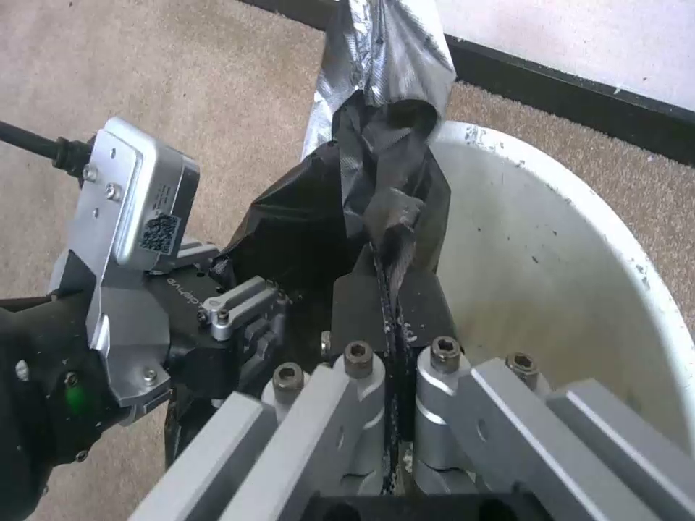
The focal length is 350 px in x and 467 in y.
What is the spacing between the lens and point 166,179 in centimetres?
16.0

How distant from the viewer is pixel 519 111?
0.496 metres

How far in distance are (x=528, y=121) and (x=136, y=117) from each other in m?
0.729

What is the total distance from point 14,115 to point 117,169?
1.014 meters

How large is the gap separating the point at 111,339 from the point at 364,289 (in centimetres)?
11.2

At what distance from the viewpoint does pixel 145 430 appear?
528mm

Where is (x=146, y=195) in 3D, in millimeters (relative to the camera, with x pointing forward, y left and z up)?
(155, 90, 21)

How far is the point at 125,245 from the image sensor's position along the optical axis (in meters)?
0.156

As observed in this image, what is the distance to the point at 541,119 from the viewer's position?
483mm

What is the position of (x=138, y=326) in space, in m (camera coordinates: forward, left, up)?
(0.159, 0.096, -0.024)

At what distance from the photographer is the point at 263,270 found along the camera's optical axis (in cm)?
23.2

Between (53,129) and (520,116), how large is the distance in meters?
0.963

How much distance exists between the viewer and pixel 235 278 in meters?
0.229

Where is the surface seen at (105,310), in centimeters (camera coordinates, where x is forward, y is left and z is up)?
(15.1, 10.6, -1.7)

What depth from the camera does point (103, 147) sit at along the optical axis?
161 millimetres

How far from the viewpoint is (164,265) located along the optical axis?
0.176 meters

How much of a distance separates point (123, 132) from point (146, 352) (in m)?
0.077

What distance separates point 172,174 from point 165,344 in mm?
60
